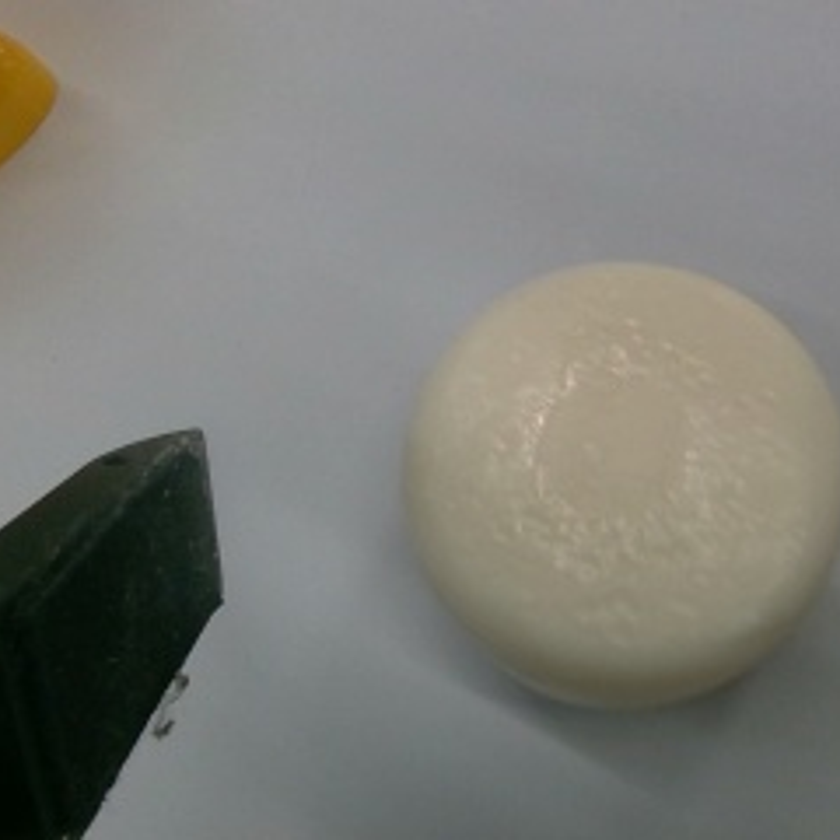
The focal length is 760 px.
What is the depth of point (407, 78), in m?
0.180
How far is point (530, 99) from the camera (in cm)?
17.2
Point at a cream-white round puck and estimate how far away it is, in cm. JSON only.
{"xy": [624, 477], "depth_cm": 10.2}
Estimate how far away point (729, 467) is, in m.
0.101
